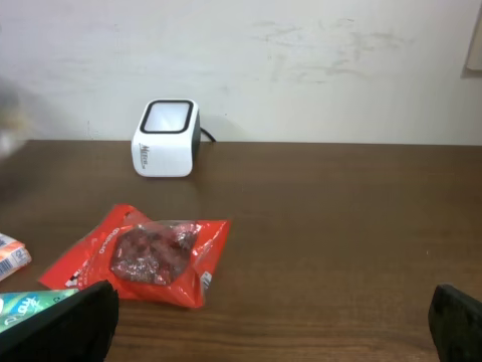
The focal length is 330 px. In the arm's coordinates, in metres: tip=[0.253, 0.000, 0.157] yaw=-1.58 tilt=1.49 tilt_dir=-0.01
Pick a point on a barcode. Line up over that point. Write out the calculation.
Barcode: at (4, 266)
Spot straight below the gripper: below the picture
Offset right in the picture ≈ -0.264 m
Offset up in the picture ≈ 0.167 m
Picture right, in the arm's axes = (cos(yaw), sin(yaw)) = (cos(-1.58), sin(-1.58)) = (-0.009, -1.000)
Picture up, in the arm's axes = (-sin(yaw), cos(yaw)) = (1.000, -0.009)
Move = offset right * picture right + offset up * picture up = -0.264 * (-0.009, -1.000) + 0.167 * (1.000, -0.009) = (0.169, 0.262) m
New position = tip + move = (0.253, 0.000) + (0.169, 0.262) = (0.422, 0.262) m
Distance to move = sqrt(0.169^2 + 0.262^2) = 0.312 m
Lined up already (within 0.02 m)? 0.312 >= 0.02, so no
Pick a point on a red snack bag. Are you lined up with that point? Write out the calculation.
Red snack bag: at (156, 256)
Spot straight below the gripper: below the picture
Offset right in the picture ≈ -0.104 m
Offset up in the picture ≈ 0.154 m
Picture right, in the arm's axes = (cos(yaw), sin(yaw)) = (cos(-1.58), sin(-1.58)) = (-0.009, -1.000)
Picture up, in the arm's axes = (-sin(yaw), cos(yaw)) = (1.000, -0.009)
Move = offset right * picture right + offset up * picture up = -0.104 * (-0.009, -1.000) + 0.154 * (1.000, -0.009) = (0.155, 0.103) m
New position = tip + move = (0.253, 0.000) + (0.155, 0.103) = (0.408, 0.103) m
Distance to move = sqrt(0.155^2 + 0.103^2) = 0.186 m
Lined up (within 0.02 m)? 0.186 >= 0.02, so no
